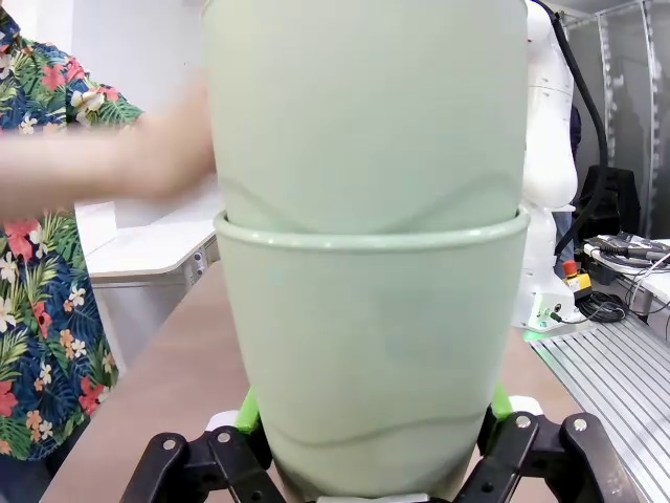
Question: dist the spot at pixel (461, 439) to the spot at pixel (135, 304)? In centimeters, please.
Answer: The distance is about 241.2 centimeters.

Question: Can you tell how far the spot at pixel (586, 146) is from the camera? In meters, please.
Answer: The camera is 3.203 meters from the spot at pixel (586, 146).

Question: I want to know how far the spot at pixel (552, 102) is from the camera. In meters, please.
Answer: It's 0.652 meters away.

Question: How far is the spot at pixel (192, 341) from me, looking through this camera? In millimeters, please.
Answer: It's roughly 581 millimeters from the lens.

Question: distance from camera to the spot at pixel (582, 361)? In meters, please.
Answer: That's 0.663 meters.

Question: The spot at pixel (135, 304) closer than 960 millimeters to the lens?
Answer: No.

